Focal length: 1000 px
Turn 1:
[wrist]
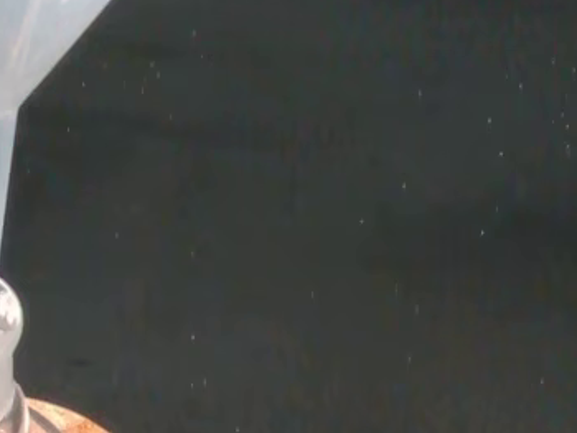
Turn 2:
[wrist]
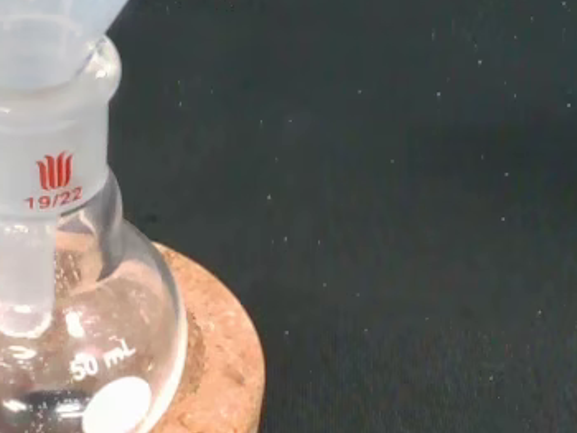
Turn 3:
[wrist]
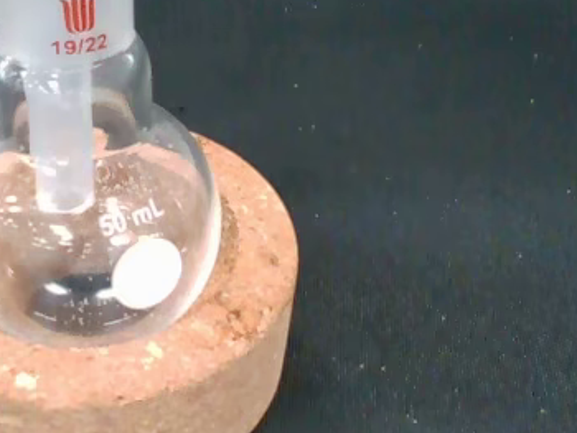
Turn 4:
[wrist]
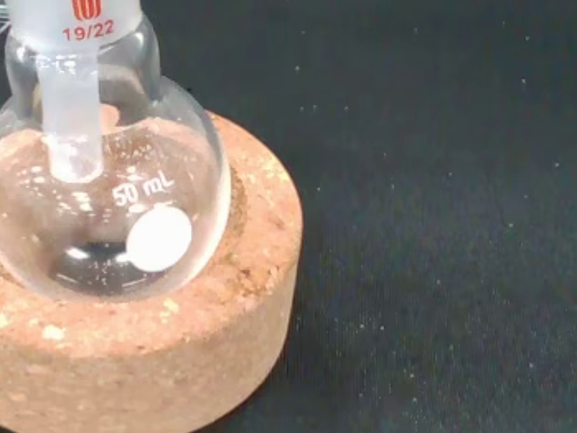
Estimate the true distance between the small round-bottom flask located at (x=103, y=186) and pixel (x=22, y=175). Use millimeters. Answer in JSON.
{"value_mm": 16}

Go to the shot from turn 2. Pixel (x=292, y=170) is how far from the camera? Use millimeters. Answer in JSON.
{"value_mm": 296}

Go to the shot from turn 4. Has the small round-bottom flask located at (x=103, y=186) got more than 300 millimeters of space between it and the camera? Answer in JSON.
{"value": false}

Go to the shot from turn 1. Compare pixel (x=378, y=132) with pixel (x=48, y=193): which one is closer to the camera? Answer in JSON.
{"value": "pixel (x=48, y=193)"}

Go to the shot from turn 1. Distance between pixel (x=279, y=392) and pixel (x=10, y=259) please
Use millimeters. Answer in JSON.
{"value_mm": 100}

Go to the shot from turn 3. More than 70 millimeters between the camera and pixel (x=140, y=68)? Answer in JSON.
{"value": true}

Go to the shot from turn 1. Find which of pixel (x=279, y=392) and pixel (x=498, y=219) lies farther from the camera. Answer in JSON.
{"value": "pixel (x=498, y=219)"}

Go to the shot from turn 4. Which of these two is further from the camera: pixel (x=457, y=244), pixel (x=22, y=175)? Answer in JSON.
{"value": "pixel (x=457, y=244)"}

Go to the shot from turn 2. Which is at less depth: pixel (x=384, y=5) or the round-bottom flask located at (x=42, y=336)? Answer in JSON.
{"value": "round-bottom flask located at (x=42, y=336)"}

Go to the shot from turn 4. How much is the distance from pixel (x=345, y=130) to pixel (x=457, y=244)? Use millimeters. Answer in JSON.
{"value_mm": 50}

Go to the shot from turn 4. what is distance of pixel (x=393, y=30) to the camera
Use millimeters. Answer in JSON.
{"value_mm": 319}

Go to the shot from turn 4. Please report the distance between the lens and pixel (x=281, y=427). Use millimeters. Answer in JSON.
{"value_mm": 199}

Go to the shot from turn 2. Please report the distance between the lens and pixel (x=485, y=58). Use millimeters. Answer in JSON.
{"value_mm": 375}

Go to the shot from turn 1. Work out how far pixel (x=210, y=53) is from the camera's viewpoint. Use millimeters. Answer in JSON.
{"value_mm": 467}

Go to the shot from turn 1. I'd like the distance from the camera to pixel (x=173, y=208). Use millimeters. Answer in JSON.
{"value_mm": 358}

